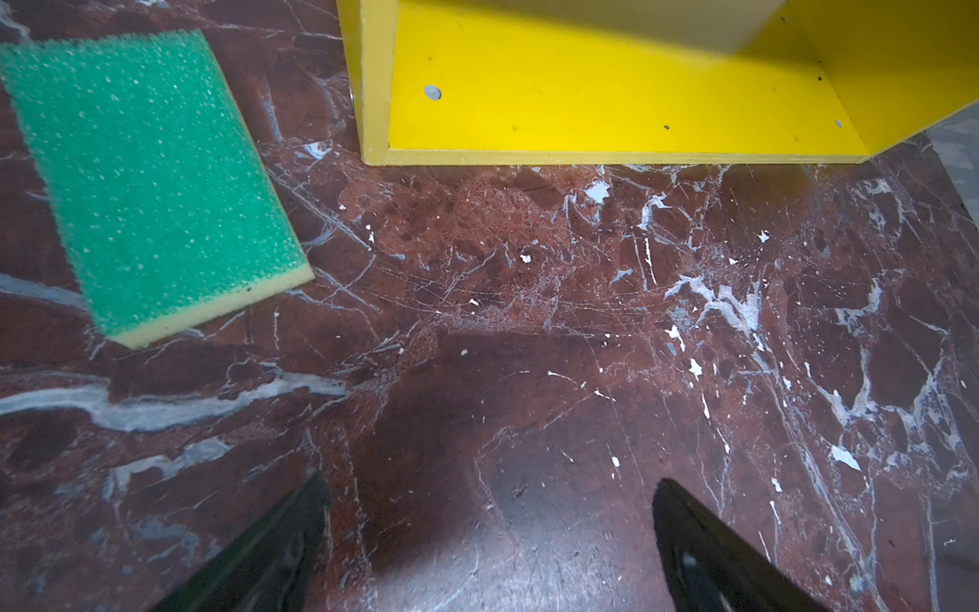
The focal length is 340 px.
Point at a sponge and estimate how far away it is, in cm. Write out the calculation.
Location: (178, 238)
Endpoints: (98, 40), (211, 317)
Size in the image = √((211 − 98)² + (317 − 40)²) = 299 px
Actual size ≈ 11.5 cm
Distance = focal length × actual size ÷ size in the image = 340 × 11.5 ÷ 299 = 13.1 cm
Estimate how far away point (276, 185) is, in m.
0.167
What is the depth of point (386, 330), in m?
0.164
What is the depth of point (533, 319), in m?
0.191
